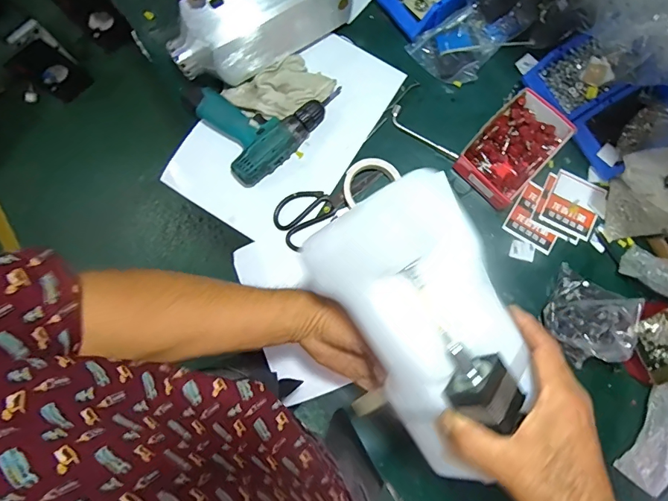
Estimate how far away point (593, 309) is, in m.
0.60
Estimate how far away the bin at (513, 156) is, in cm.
71.0
